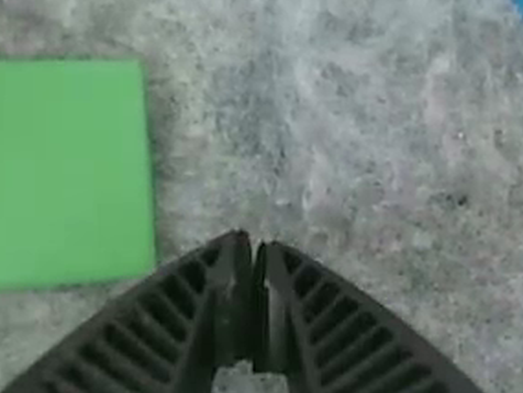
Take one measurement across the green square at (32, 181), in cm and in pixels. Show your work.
Real span ≈ 3.7 cm
Endpoints: (32, 59), (32, 287)
Span in pixels = 287 - 59 = 228 px
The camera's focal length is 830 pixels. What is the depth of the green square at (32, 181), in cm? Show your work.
Depth = focal length × real span / span in pixels = 830 × 3.7 / 228 = 13.5 cm
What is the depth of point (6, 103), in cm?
13.4
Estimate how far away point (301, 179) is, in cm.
15.5
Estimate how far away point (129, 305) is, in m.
0.109
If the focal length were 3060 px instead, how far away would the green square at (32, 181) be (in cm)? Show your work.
Depth = focal length × real span / span in pixels = 3060 × 3.7 / 228 = 49.7 cm
